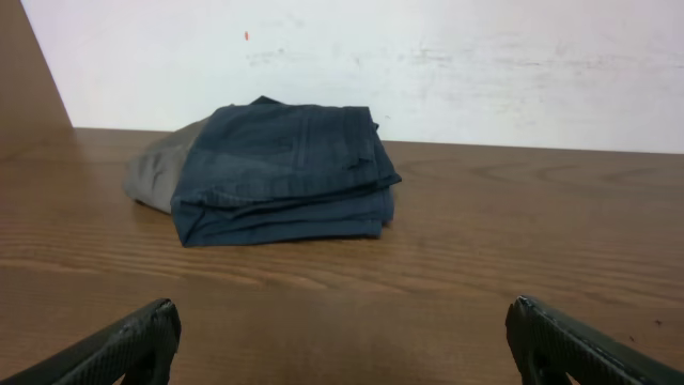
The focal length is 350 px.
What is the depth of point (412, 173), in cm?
51.1
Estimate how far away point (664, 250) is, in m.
0.38
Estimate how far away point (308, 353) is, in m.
0.26
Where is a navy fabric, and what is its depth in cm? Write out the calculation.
Pixel: (289, 175)
Opposite edges: (181, 175), (390, 163)
Size in the image = √((390 − 181)² + (175 − 163)²) = 209 px
Actual size ≈ 23.9 cm
Distance from the camera = focal length × actual size ÷ size in the image = 350 × 23.9 ÷ 209 = 40.0 cm
